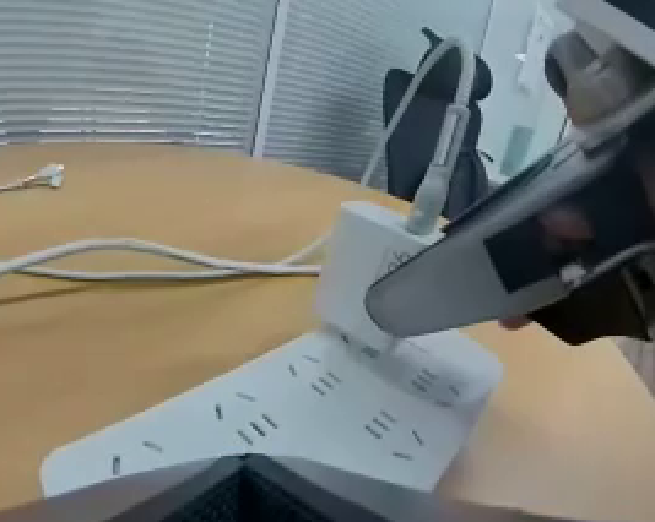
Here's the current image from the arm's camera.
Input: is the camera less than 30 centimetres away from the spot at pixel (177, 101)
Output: no
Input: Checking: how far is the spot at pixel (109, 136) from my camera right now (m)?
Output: 0.686
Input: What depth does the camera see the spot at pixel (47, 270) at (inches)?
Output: 7.9
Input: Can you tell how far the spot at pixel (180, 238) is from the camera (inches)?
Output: 12.2
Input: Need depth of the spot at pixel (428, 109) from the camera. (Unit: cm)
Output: 105.5
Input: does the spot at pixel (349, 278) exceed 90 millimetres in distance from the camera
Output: yes
